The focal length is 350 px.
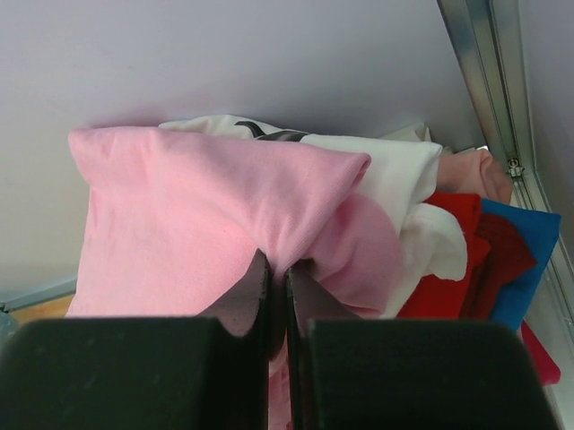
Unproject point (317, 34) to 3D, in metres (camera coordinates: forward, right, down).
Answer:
(0.189, 0.019, -0.098)

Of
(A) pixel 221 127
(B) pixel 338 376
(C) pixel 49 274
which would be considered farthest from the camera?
(C) pixel 49 274

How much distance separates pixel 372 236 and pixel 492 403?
108mm

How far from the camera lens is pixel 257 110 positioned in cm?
24.5

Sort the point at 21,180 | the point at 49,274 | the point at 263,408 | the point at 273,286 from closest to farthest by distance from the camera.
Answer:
the point at 263,408
the point at 273,286
the point at 21,180
the point at 49,274

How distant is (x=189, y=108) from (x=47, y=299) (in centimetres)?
71.3

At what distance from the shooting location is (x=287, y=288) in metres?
0.104

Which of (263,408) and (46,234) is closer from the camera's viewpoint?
(263,408)

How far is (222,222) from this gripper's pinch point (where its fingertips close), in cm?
3.5

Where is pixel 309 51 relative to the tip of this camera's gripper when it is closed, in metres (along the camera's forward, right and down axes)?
(0.051, 0.017, -0.114)

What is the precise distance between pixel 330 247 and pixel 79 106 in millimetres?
203

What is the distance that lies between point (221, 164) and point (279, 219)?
5.0 cm

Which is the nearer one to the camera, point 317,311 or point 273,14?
point 317,311

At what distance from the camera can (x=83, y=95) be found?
22.2 cm

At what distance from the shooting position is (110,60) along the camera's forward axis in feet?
0.648

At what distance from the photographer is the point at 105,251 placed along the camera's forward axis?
232mm

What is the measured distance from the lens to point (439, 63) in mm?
210

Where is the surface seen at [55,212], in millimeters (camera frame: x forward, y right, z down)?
(387, -257, -1)

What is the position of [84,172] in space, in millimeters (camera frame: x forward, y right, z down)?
(242, -140, -29)

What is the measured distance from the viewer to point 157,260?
19.7 centimetres

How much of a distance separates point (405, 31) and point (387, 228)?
4.77 inches

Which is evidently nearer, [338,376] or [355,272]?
[338,376]

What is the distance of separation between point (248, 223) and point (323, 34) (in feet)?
0.389

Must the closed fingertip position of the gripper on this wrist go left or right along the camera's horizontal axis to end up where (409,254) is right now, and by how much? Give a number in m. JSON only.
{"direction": "right", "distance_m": 0.054}

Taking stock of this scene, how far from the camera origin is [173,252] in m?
0.189

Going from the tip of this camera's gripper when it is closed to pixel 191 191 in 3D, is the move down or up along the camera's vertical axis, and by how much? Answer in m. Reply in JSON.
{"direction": "up", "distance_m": 0.031}

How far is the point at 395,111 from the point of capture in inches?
9.82
